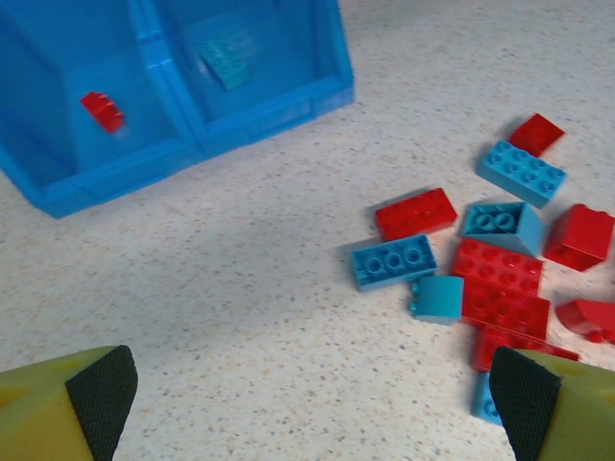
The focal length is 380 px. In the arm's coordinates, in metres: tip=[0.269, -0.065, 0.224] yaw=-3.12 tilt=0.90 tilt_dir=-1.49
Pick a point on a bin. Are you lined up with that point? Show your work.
Bin: pixel (260, 115)
Spot straight below the gripper: (336, 390)
Error right in the image ≈ -0.059 m
Error up in the image ≈ 0.223 m
Image right, in the arm's axes = (cos(yaw), sin(yaw)) = (cos(-3.12), sin(-3.12)) = (-1.000, -0.022)
Image up, in the arm's axes = (-sin(yaw), cos(yaw)) = (0.022, -1.000)
Move = error right × image right + error up × image up = -0.059 × (-1.000, -0.022) + 0.223 × (0.022, -1.000) = (0.064, -0.222) m
Target = tip + move = (0.269, -0.065) + (0.064, -0.222) = (0.333, -0.287) m
Distance to move = √(0.064² + (-0.222)²) = 0.231 m
Lined up (within 0.02 m)? 0.231 ≥ 0.02, so no
